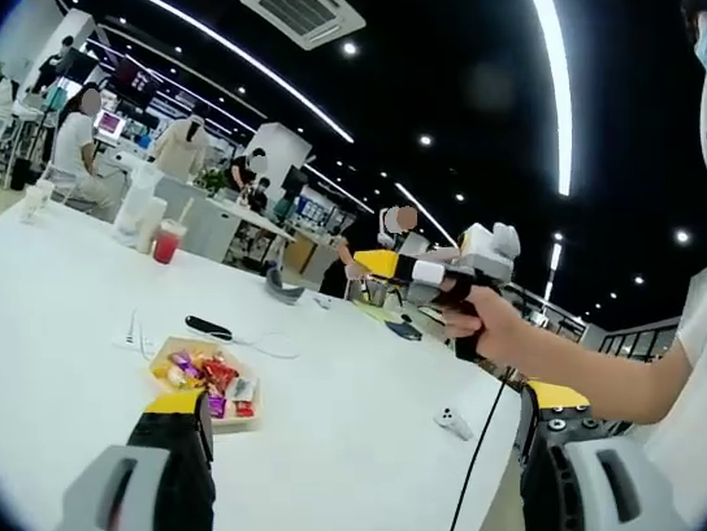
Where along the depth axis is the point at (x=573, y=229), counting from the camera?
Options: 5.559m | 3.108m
3.108m
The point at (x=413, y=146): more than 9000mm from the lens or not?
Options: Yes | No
No
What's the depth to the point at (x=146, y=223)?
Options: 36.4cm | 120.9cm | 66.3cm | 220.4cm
66.3cm
